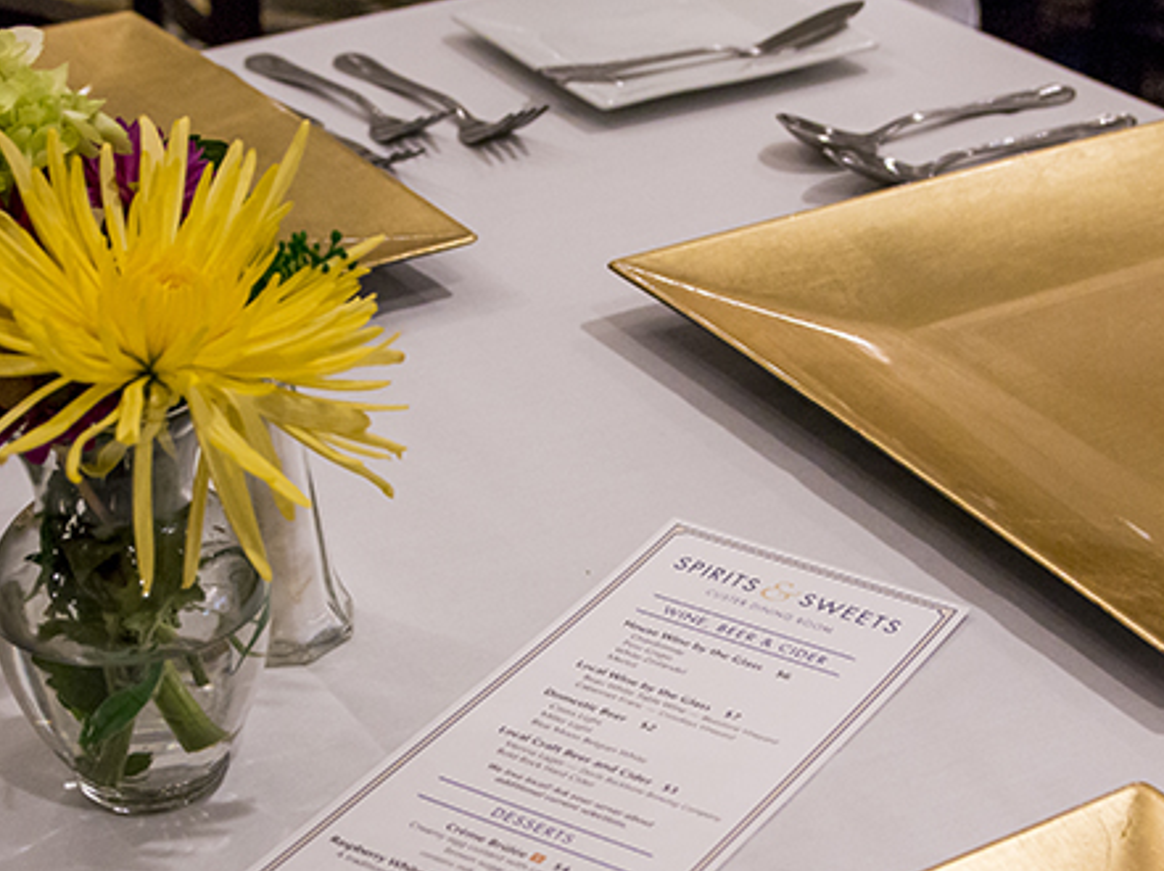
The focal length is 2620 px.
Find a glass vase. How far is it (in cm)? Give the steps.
Position in the image: (122, 634)
Endpoints: (101, 476), (159, 808)
Size in pixels = sqrt((159 - 101)^2 + (808 - 476)^2) = 337 px
Real size ≈ 11.1 cm
Depth = focal length * real size / size in pixels = 2620 * 11.1 / 337 = 86.3 cm
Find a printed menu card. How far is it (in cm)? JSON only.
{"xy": [552, 816], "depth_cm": 89.9}
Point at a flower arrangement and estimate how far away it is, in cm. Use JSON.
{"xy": [88, 373], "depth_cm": 78.3}
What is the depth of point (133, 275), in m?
0.784
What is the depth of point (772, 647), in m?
0.967
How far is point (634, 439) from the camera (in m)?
1.087
